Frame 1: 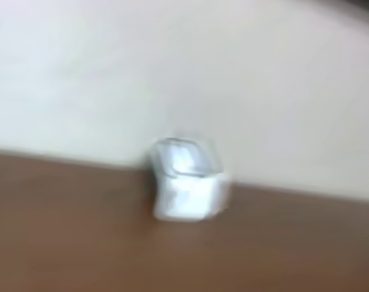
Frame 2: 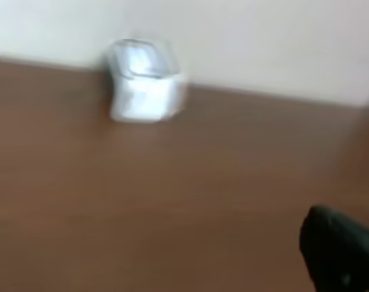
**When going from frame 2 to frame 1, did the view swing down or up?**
up

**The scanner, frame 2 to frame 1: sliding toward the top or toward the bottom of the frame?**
toward the bottom

